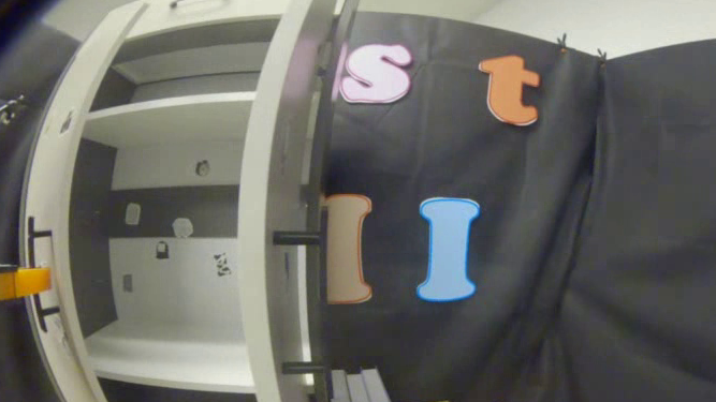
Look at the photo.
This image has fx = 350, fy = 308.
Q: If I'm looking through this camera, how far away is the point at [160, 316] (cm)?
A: 60.2
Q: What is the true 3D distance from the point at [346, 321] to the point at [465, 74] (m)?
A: 0.778
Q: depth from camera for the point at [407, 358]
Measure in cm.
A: 81.9
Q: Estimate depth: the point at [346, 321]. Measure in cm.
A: 80.2
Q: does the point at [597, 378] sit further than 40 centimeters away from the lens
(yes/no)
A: Yes
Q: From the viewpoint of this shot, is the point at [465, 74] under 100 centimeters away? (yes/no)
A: Yes
